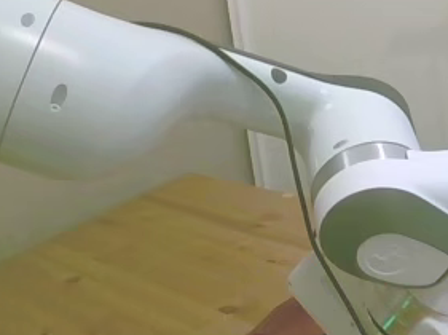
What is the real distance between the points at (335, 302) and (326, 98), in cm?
19.8
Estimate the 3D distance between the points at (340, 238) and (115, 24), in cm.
20.6
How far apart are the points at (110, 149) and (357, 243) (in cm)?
17.6
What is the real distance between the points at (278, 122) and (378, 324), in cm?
19.3
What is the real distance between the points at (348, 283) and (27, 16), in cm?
35.9
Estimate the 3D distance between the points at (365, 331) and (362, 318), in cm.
1.1
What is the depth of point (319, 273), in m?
0.584
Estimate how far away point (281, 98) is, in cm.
50.3
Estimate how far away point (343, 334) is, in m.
0.575
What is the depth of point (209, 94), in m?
0.477
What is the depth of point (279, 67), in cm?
51.0
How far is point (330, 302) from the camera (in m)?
0.580
